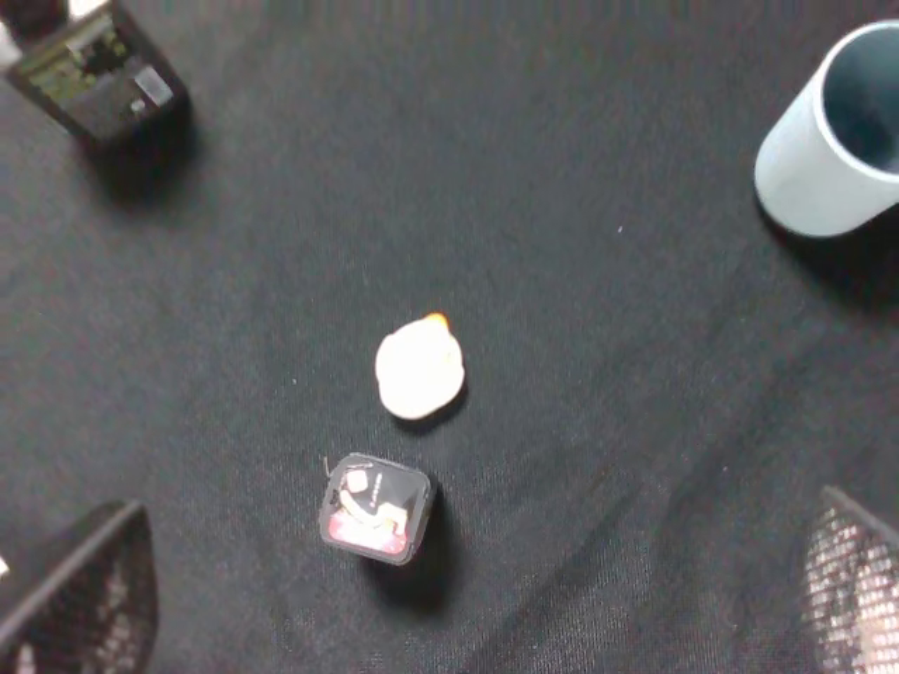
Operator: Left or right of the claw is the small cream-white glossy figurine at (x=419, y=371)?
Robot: Relative to my fingers, the small cream-white glossy figurine at (x=419, y=371) is on my left.
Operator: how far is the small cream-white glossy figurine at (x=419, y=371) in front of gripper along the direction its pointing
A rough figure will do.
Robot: Along where the gripper points, the separation between its tips and the small cream-white glossy figurine at (x=419, y=371) is 12 inches.
